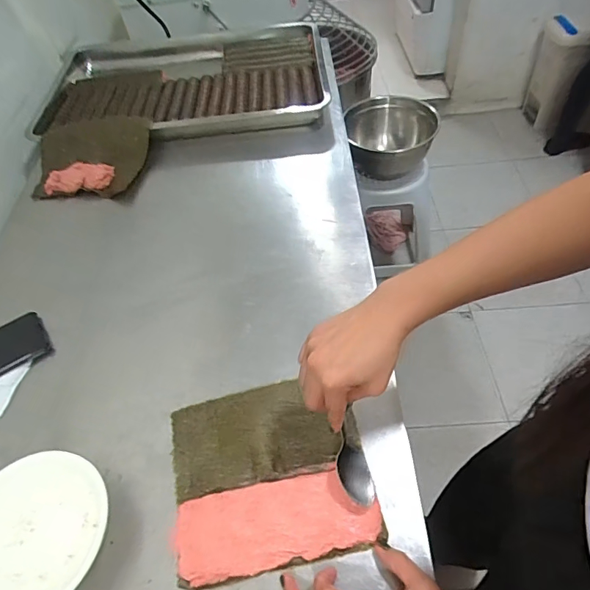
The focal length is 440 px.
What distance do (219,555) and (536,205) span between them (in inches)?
16.35

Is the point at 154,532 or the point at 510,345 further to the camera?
the point at 510,345

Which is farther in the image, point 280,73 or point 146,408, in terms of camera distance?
point 280,73

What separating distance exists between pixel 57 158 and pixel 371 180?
82.6 centimetres

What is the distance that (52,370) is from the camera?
560 millimetres

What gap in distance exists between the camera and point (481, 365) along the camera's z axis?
1.33 m

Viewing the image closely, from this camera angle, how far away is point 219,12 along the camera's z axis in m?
1.16

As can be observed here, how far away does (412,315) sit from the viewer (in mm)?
360

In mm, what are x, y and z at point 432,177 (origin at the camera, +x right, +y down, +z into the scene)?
(639, -543, 2022)

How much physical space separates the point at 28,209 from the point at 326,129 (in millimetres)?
554

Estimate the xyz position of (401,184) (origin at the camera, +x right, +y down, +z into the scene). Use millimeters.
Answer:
(308, -321, 1266)

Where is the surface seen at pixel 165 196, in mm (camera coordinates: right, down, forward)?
(-223, -170, 750)

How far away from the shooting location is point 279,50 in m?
1.01

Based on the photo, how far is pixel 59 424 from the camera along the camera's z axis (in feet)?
1.68

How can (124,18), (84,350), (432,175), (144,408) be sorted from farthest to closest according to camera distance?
(432,175) > (124,18) > (84,350) > (144,408)

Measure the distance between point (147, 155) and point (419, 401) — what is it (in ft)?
3.35

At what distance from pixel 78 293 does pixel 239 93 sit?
53.6 centimetres

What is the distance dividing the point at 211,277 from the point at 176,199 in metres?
0.19

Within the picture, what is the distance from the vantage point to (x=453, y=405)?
1320 millimetres

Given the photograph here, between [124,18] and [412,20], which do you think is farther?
[412,20]

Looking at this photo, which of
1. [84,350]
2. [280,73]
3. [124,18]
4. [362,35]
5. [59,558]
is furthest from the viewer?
[362,35]

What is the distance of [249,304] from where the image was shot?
60.0 centimetres

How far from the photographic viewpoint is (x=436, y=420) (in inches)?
51.49
